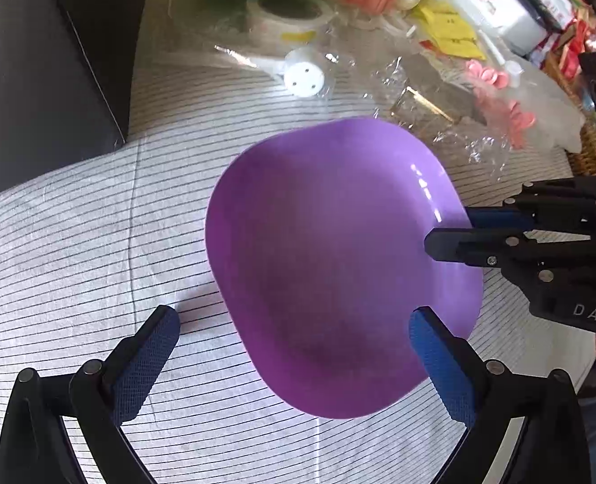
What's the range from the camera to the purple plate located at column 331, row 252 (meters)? 0.141 m
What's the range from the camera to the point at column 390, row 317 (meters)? 0.141 m
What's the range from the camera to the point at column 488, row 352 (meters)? 0.160 m
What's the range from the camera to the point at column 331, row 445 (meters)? 0.124 m
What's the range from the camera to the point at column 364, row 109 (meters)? 0.170 m
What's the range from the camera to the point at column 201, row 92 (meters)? 0.145 m
